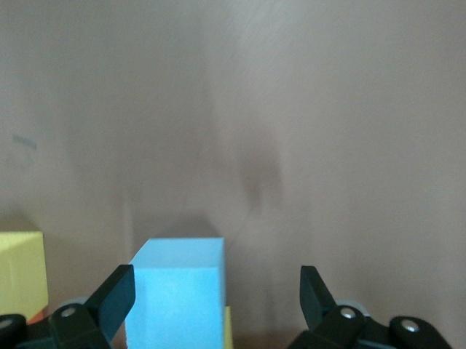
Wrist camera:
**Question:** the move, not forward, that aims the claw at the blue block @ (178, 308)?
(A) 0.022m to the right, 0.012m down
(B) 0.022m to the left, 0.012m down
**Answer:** (B)

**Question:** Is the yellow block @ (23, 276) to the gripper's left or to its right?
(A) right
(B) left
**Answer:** (B)

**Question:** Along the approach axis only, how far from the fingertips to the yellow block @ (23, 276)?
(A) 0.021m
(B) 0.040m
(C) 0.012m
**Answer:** (B)

